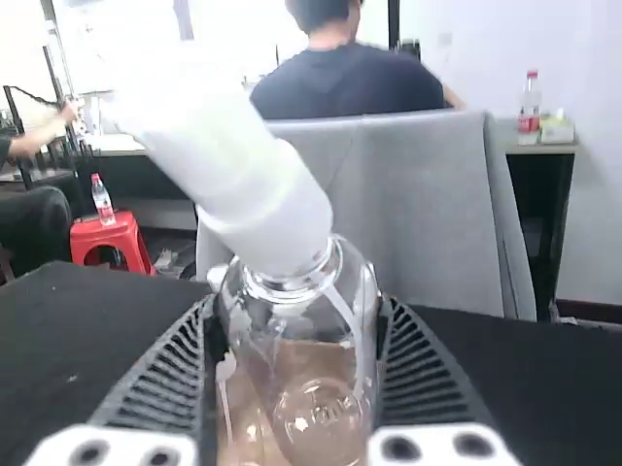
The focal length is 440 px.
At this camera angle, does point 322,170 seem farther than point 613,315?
No

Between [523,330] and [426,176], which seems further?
[426,176]

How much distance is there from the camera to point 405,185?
71.2 centimetres

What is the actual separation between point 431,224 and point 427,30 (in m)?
1.441

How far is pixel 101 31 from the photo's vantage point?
2.414 meters

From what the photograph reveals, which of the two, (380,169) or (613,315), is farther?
(613,315)

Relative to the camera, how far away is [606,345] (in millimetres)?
396

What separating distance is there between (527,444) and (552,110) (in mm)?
1748

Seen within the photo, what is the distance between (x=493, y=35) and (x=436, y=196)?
4.542ft

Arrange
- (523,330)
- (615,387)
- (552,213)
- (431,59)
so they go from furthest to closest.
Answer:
(431,59), (552,213), (523,330), (615,387)

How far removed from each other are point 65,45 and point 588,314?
9.375 ft

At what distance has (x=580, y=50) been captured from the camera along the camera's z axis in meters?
1.623

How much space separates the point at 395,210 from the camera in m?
0.728

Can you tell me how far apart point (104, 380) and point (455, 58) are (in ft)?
6.069

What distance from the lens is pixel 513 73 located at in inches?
69.72

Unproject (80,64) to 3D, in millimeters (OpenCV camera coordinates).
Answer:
(-1254, -910, 2458)

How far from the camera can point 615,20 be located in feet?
4.895

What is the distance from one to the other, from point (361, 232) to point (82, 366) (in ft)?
1.513

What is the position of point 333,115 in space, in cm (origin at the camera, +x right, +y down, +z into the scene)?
(4.9, -19.9, 77.2)

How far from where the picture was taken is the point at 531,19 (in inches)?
65.77

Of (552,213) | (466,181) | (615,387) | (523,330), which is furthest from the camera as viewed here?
(552,213)

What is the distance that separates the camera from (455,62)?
6.104 feet

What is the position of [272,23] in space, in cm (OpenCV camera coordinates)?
(-18.2, -111.2, 240.4)
